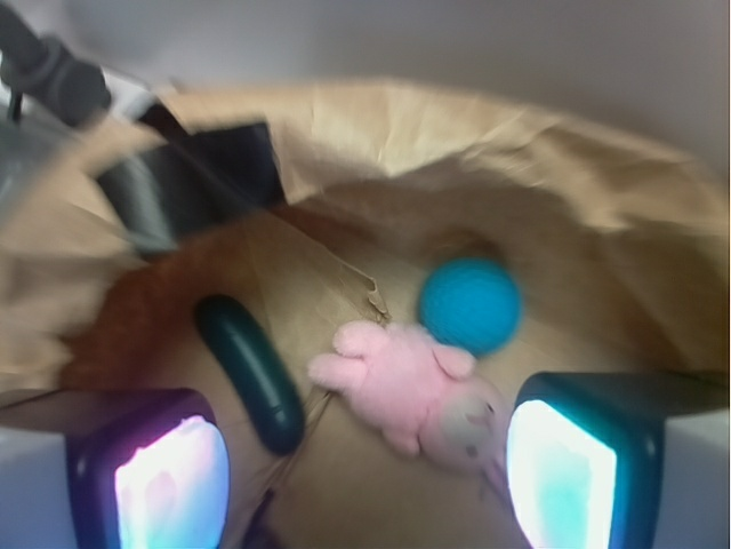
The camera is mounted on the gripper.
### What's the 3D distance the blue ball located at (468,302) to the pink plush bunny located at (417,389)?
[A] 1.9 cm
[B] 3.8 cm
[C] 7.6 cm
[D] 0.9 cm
[B]

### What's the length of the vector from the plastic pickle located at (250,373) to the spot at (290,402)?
2.0 cm.

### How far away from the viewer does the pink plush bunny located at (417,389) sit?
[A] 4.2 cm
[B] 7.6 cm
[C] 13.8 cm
[C]

